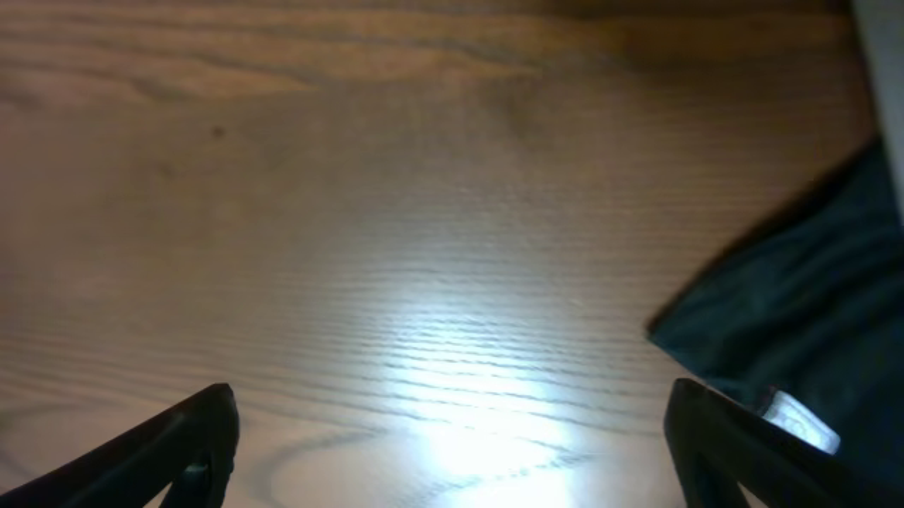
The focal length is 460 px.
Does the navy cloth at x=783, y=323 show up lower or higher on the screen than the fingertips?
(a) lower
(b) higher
(b) higher
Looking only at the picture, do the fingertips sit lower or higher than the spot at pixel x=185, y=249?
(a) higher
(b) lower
(b) lower
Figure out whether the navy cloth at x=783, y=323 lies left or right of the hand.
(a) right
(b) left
(a) right
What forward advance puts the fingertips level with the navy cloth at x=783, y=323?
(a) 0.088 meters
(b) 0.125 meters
(a) 0.088 meters
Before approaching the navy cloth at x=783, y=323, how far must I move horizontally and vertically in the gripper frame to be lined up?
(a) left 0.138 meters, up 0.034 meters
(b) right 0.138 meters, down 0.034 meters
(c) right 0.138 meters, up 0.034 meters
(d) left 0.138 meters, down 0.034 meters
(b) right 0.138 meters, down 0.034 meters
